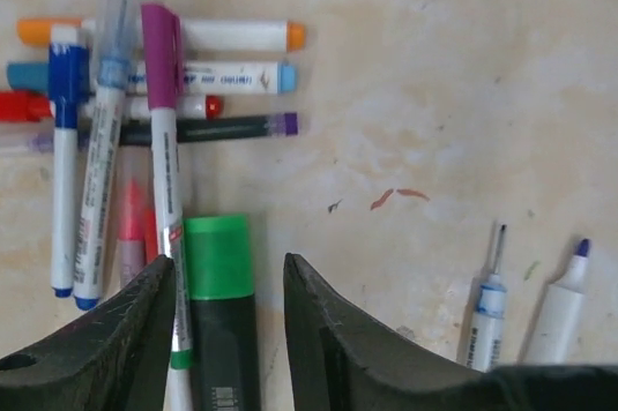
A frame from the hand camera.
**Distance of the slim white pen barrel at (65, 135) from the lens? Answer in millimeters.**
approximately 200 mm

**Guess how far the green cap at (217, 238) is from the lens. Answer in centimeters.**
approximately 19.4 cm

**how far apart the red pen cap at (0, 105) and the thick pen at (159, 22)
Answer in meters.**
approximately 0.079 m

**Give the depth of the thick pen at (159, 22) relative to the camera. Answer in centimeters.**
approximately 19.1 cm

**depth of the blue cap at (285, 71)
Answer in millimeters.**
approximately 197 mm

